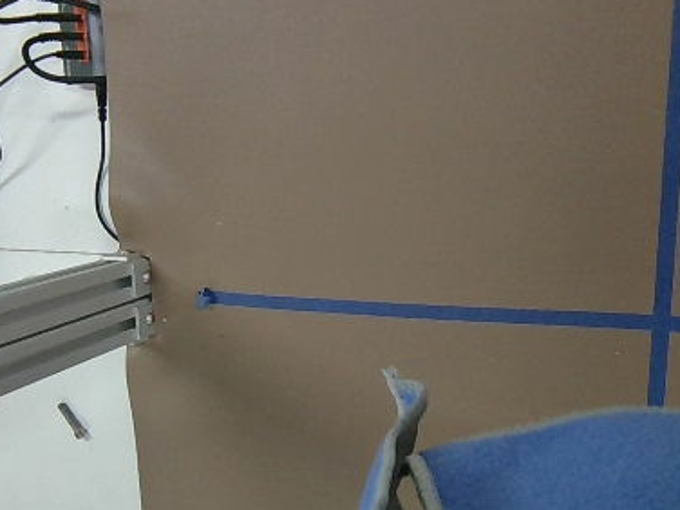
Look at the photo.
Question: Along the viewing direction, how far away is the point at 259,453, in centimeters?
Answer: Around 64.3 centimeters

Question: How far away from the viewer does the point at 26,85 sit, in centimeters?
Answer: Around 79.6 centimeters

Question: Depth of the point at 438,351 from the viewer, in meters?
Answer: Around 0.576 meters

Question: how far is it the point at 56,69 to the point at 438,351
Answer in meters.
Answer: Around 0.434 meters

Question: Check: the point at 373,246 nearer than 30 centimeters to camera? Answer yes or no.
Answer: No

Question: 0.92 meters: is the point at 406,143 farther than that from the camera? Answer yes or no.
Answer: No

